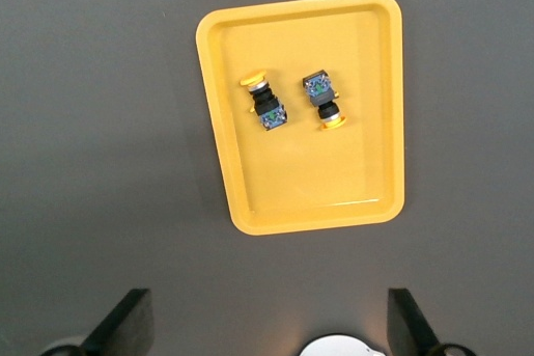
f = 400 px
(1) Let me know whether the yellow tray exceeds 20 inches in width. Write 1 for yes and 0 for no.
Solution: 0
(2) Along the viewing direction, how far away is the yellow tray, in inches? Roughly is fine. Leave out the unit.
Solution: 25
